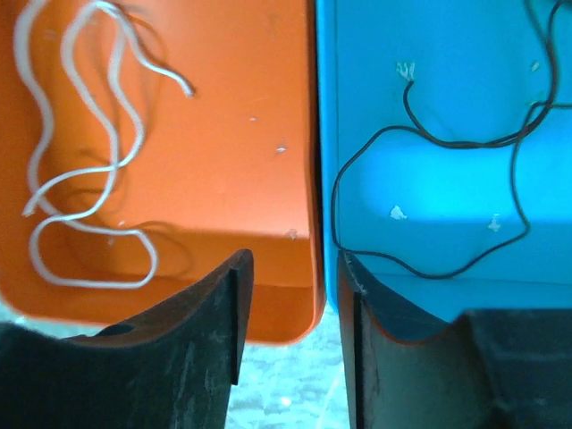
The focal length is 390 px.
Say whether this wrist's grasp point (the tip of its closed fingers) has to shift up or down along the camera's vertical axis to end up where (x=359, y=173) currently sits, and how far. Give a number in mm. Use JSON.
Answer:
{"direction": "up", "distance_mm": 40}

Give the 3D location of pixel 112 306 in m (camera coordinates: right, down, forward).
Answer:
(-0.102, 0.054, 0.235)

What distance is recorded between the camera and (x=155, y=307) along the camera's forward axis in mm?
96

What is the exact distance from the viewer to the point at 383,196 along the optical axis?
0.20 m

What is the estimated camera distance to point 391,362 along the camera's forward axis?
73 millimetres

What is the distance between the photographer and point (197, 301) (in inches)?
3.85

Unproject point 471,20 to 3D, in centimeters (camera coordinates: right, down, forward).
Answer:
(8.4, -8.8, 16.9)

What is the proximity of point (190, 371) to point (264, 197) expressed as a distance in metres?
0.14

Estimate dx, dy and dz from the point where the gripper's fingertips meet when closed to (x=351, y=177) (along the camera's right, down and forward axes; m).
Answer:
(0.032, -0.038, 0.057)

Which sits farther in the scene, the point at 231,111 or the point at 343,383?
the point at 343,383

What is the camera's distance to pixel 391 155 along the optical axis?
0.648 ft

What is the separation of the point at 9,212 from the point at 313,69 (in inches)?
7.36

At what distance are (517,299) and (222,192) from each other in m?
0.17

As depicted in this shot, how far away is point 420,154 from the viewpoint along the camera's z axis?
19.3 centimetres

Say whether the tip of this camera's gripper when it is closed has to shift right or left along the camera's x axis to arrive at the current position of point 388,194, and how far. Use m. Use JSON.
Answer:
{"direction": "right", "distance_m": 0.051}

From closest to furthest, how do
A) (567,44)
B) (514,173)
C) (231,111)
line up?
(567,44) → (514,173) → (231,111)

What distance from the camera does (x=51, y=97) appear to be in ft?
0.77

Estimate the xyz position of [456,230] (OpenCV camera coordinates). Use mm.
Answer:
(91, 8, 202)

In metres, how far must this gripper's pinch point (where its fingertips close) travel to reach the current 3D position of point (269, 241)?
0.08

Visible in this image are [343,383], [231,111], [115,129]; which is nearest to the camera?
[231,111]

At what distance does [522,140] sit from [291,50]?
0.398ft

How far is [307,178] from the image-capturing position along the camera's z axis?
0.21m

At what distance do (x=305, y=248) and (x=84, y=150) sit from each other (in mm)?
147

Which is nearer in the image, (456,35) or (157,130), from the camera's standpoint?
(456,35)

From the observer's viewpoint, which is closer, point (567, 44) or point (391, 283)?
point (567, 44)

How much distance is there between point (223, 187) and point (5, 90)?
13.1cm

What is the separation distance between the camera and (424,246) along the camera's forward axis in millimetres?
209
